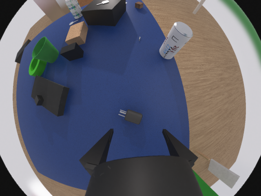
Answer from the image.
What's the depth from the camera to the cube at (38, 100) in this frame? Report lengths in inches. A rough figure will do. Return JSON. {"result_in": 8}
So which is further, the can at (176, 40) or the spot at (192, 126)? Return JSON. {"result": "spot at (192, 126)"}
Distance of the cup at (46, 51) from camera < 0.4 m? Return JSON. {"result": true}
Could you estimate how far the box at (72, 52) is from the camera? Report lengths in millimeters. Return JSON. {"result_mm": 211}
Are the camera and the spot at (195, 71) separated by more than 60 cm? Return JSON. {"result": true}
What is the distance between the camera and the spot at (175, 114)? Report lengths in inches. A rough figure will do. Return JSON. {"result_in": 10}
